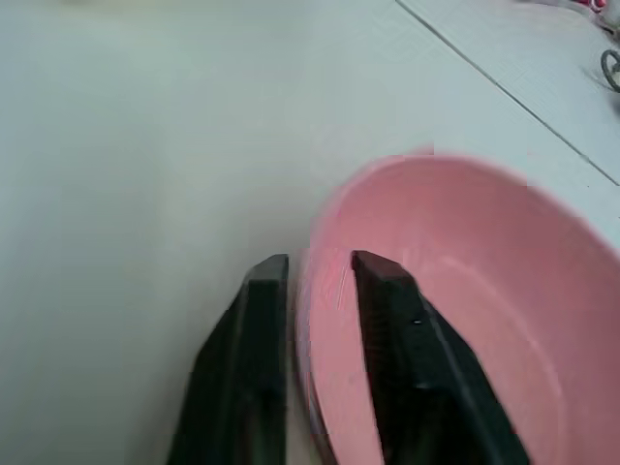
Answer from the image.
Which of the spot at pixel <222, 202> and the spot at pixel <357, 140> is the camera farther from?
spot at pixel <357, 140>

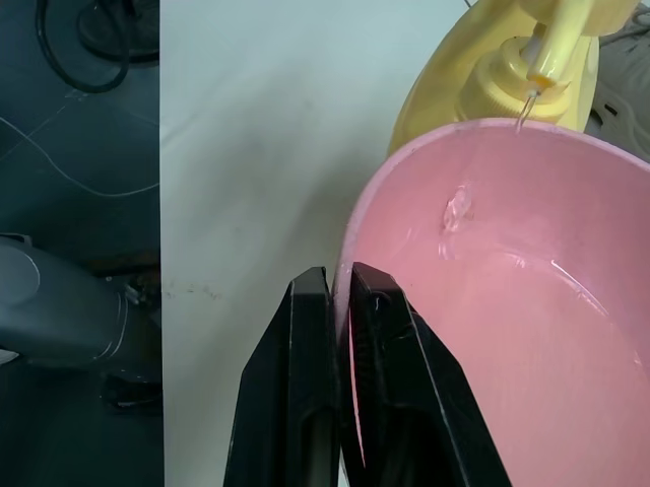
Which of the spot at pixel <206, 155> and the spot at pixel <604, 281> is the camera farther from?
spot at pixel <206, 155>

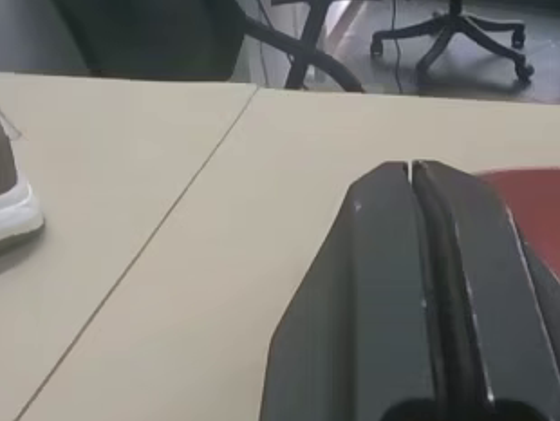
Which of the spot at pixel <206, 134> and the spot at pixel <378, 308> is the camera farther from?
spot at pixel <206, 134>

